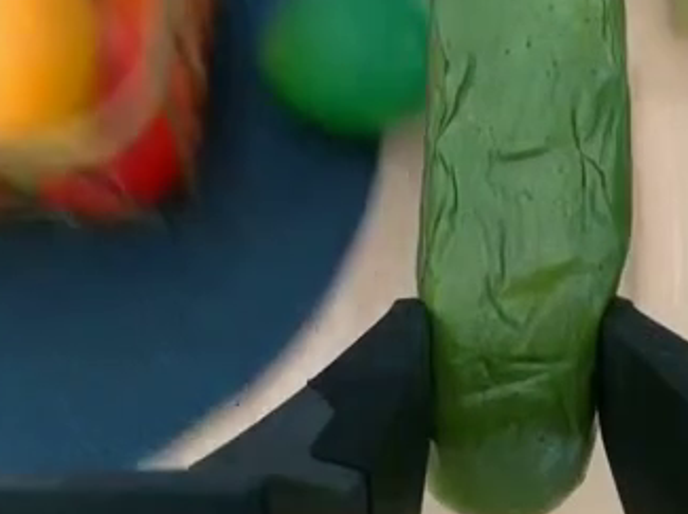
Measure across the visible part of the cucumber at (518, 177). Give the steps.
Actual size: about 3.1 cm
Edge pixels: (424, 177), (629, 177)
Size in the image = 629 - 424 = 205 px
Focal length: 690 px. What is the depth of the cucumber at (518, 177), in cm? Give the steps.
Depth = focal length * actual size / size in the image = 690 * 3.1 / 205 = 10.4 cm
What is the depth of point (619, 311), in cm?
9.8
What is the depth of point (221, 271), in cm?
27.4
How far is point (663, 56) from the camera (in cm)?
33.4
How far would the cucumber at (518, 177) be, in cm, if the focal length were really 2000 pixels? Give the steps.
Depth = focal length * actual size / size in the image = 2000 * 3.1 / 205 = 30.2 cm
